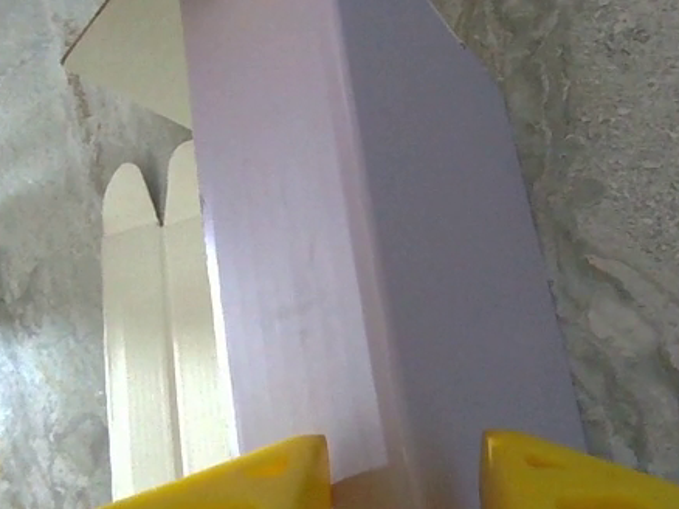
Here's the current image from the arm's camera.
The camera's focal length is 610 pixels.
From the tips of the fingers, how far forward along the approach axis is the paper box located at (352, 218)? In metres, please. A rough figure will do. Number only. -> 0.02
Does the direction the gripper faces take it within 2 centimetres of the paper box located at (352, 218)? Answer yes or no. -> no
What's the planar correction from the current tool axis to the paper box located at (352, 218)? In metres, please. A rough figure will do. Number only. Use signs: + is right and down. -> -0.01, -0.03
